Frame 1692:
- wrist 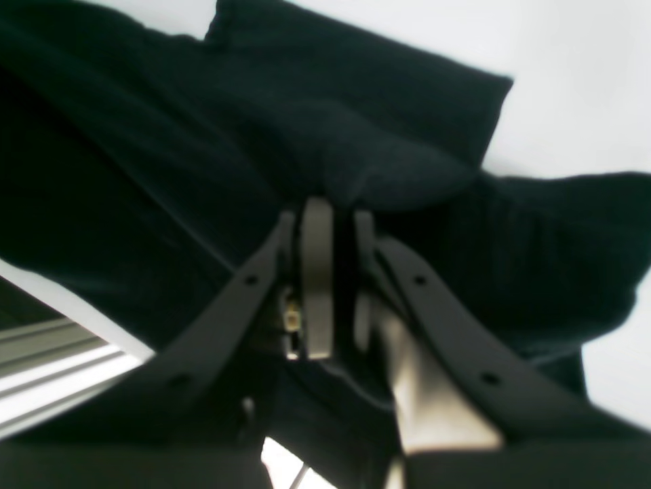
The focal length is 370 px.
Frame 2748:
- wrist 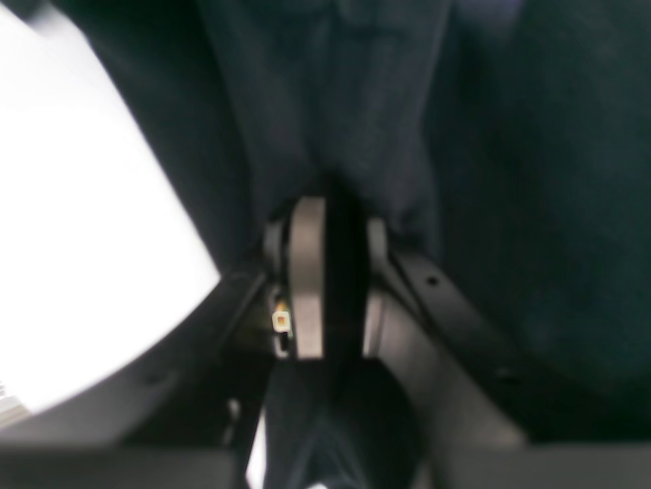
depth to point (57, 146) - 0.171 metres
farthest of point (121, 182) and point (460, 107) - Point (121, 182)
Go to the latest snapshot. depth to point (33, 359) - 0.203 metres
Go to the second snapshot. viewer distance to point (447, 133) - 0.116 metres
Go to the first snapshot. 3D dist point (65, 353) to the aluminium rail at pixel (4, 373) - 0.048 metres
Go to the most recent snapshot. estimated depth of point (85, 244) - 0.178 metres
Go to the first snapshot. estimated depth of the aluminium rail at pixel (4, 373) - 0.272 metres
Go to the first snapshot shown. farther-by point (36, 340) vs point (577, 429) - 0.264 metres
